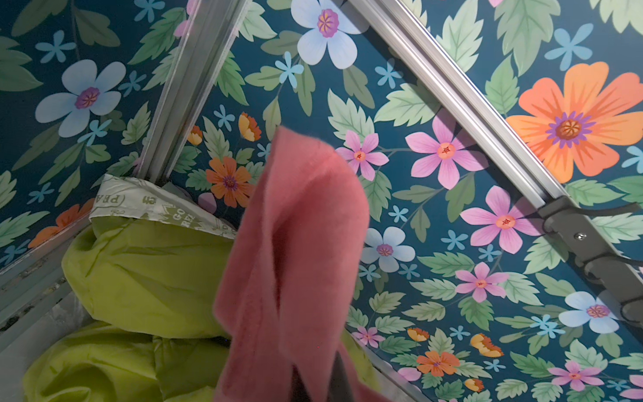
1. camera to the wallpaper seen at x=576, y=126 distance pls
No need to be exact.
Roughly 0.29 m.
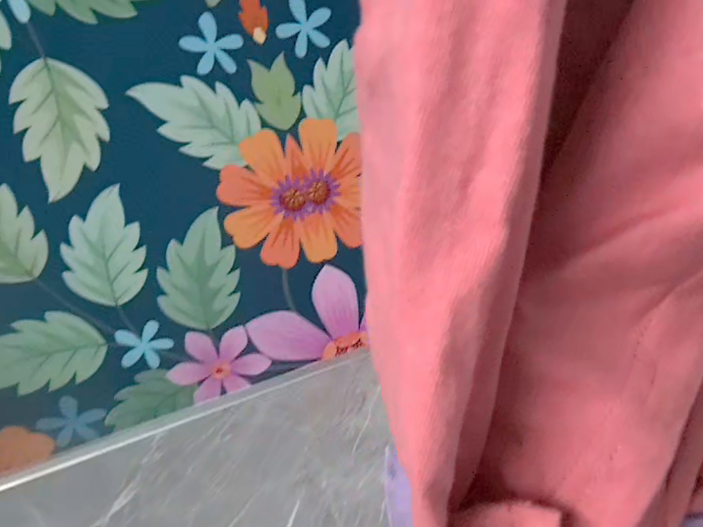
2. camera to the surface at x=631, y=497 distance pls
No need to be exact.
Roughly 0.14 m.
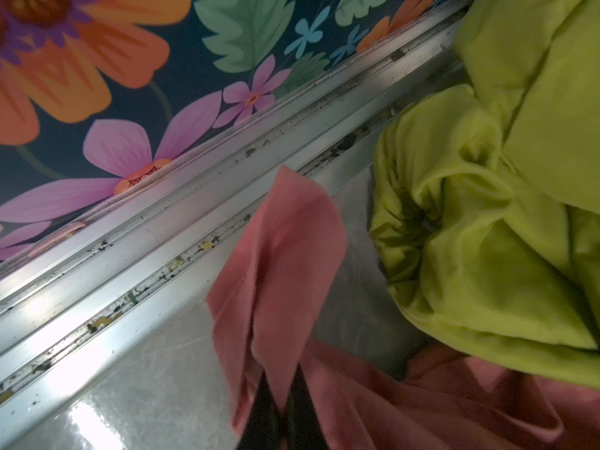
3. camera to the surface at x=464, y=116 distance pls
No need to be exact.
Roughly 0.12 m.
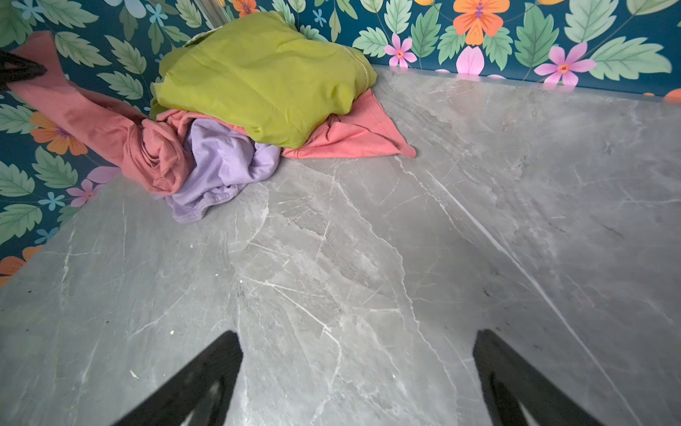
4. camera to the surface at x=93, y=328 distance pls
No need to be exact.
Roughly 0.31 m.
